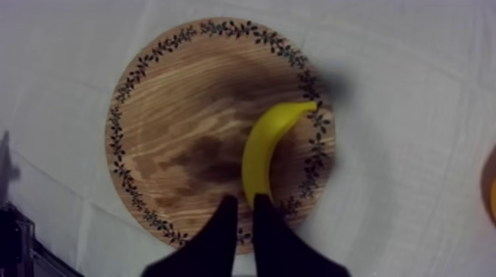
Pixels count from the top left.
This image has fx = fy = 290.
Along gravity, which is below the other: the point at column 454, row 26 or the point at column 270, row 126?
point at column 454, row 26
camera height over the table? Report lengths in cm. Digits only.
34.1
